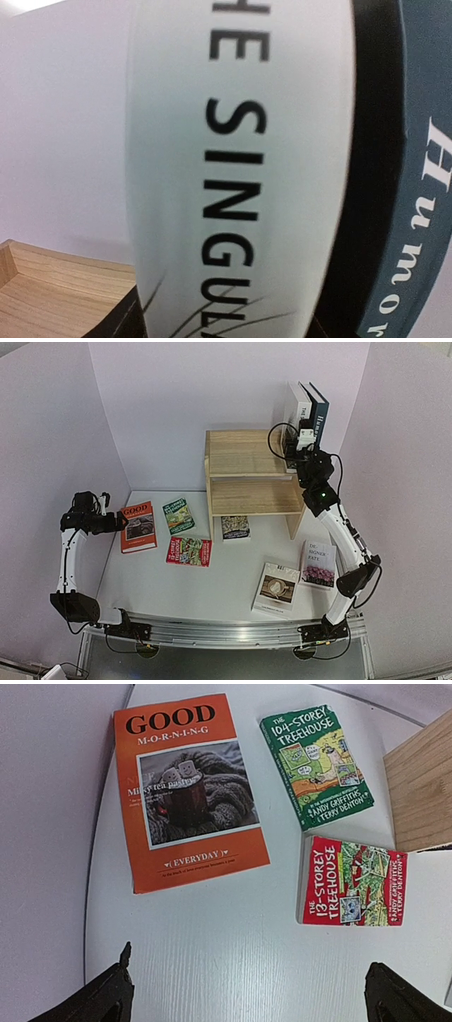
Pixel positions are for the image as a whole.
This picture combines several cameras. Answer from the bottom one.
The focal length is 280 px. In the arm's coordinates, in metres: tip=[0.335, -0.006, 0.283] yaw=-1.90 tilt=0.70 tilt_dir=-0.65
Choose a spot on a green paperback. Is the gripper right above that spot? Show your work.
Green paperback: at (317, 764)
Going straight down, the gripper lands at: (198, 923)
Gap right in the image ≈ 0.173 m
Gap up in the image ≈ 0.244 m
Image right, in the arm's axes = (cos(yaw), sin(yaw)) = (cos(-1.90), sin(-1.90)) = (-0.323, -0.946)
Image up, in the arm's axes = (-sin(yaw), cos(yaw)) = (0.946, -0.323)
Move = gap right × image right + gap up × image up = 0.173 × (-0.323, -0.946) + 0.244 × (0.946, -0.323) = (0.175, -0.242) m
New position = tip + move = (0.335, -0.006) + (0.175, -0.242) = (0.510, -0.248) m
Length of the move = √(0.175² + (-0.242)²) = 0.299 m
Lined up (within 0.02 m)? 0.299 ≥ 0.02, so no
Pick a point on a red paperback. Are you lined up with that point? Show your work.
Red paperback: at (354, 881)
Going straight down, the gripper lands at: (198, 923)
Gap right in the image ≈ 0.234 m
Gap up in the image ≈ 0.060 m
Image right, in the arm's axes = (cos(yaw), sin(yaw)) = (cos(-1.90), sin(-1.90)) = (-0.323, -0.946)
Image up, in the arm's axes = (-sin(yaw), cos(yaw)) = (0.946, -0.323)
Move = gap right × image right + gap up × image up = 0.234 × (-0.323, -0.946) + 0.060 × (0.946, -0.323) = (-0.019, -0.241) m
New position = tip + move = (0.335, -0.006) + (-0.019, -0.241) = (0.316, -0.247) m
Length of the move = √((-0.019)² + (-0.241)²) = 0.242 m
Lined up (within 0.02 m)? 0.242 ≥ 0.02, so no
